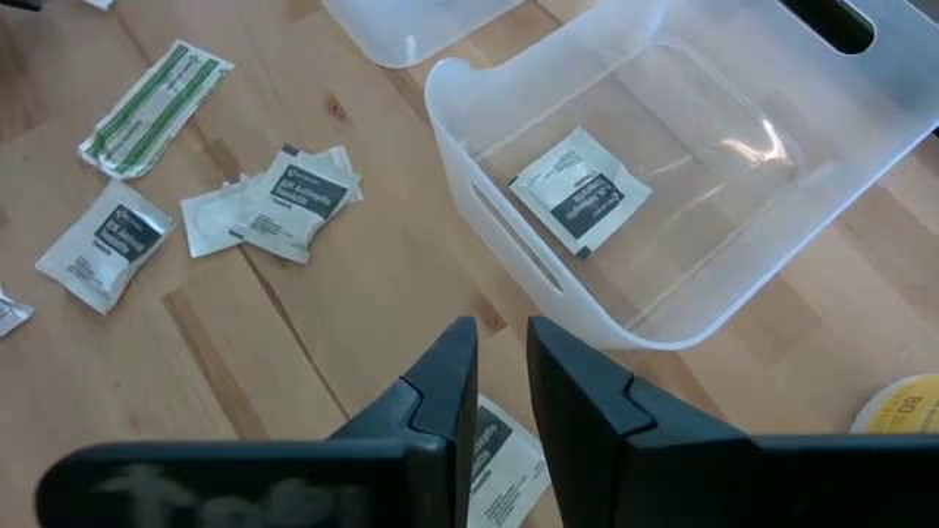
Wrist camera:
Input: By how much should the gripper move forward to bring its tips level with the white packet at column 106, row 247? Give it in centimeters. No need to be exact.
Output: 13 cm
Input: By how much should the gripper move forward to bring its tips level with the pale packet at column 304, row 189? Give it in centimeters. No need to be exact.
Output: 15 cm
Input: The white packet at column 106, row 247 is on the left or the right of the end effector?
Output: left
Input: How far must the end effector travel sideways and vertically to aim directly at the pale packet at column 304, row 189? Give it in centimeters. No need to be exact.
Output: 10 cm left and 0 cm up
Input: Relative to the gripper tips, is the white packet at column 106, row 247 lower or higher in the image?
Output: higher
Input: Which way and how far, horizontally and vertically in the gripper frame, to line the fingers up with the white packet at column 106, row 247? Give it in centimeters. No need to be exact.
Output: 19 cm left and 2 cm down
